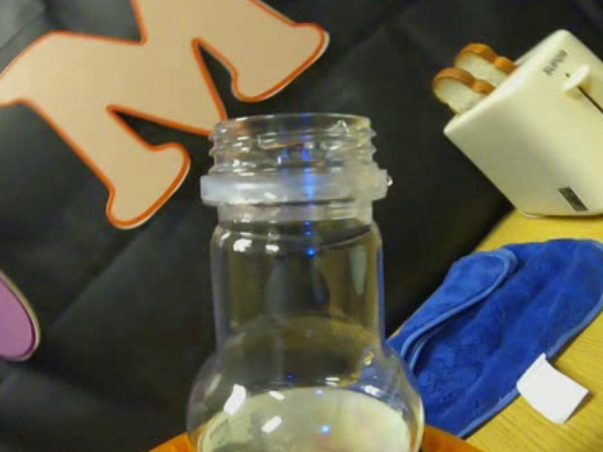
**which is nearer, point <69, 203> or point <571, 115>
Tell me briefly.**
Between point <571, 115> and point <69, 203>, the nearer to the camera turns out to be point <571, 115>.

**the camera and point <527, 382> less than 120 millimeters apart? (Y/N)**
N.

**Camera-to-point <140, 25> range (mm)? A rough figure will do. Tell me briefly.**
From the viewpoint of this photo, point <140, 25> is 470 millimeters away.

